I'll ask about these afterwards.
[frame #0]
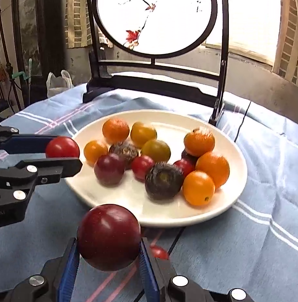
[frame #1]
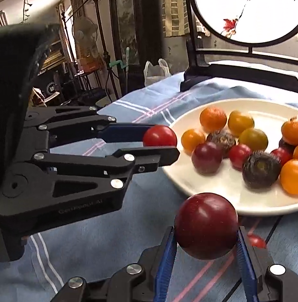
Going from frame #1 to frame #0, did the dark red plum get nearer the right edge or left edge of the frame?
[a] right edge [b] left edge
[b]
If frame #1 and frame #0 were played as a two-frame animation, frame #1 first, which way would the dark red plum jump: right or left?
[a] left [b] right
[a]
